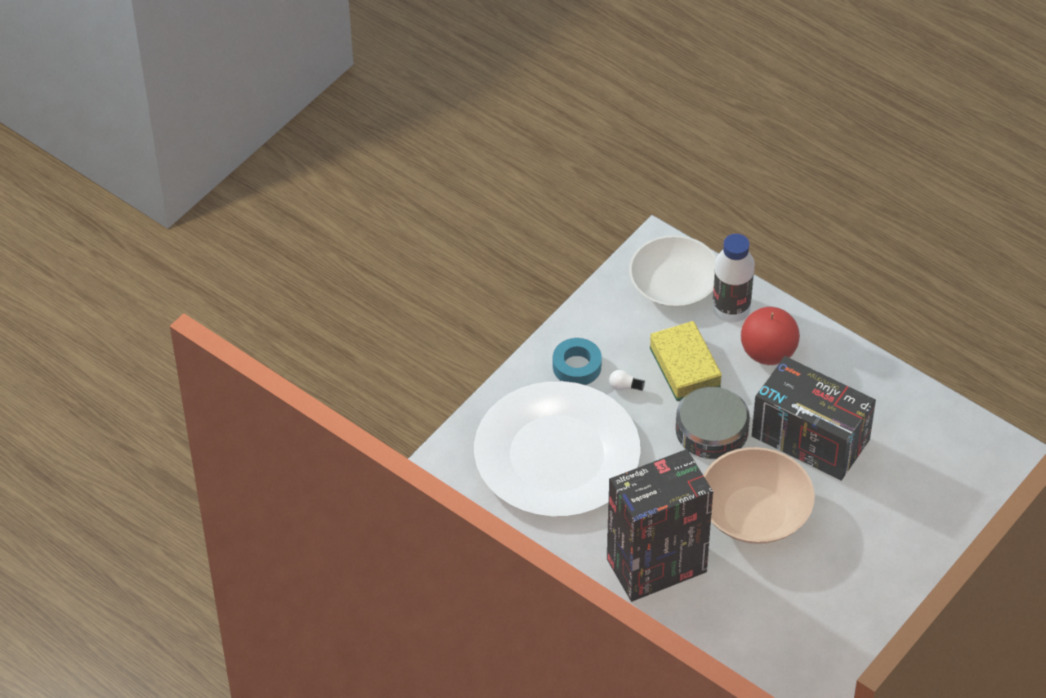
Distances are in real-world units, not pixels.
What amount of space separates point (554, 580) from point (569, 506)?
2.282ft

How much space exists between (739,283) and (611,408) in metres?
0.21

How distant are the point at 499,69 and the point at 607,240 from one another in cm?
42.2

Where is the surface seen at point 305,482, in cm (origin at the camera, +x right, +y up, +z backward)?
(-21.0, -12.9, -279.4)

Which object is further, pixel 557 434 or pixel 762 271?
pixel 762 271

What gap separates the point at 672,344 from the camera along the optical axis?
133.98 inches

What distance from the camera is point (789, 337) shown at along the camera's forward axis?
11.083 feet

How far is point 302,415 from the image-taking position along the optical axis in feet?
8.86

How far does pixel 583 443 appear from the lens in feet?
10.98

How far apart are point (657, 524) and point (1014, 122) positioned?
1949mm

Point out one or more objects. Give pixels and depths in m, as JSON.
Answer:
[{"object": "bottle", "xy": [733, 279], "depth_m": 3.396}]

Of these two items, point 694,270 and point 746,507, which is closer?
point 746,507

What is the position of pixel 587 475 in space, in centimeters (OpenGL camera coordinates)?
(7.5, -14.5, -331.8)

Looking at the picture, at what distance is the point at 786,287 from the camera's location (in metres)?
4.63

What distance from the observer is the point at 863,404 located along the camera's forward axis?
10.772 feet

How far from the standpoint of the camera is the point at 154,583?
4.29 metres

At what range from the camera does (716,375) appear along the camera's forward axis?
3375mm

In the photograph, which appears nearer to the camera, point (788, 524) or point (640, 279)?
point (788, 524)
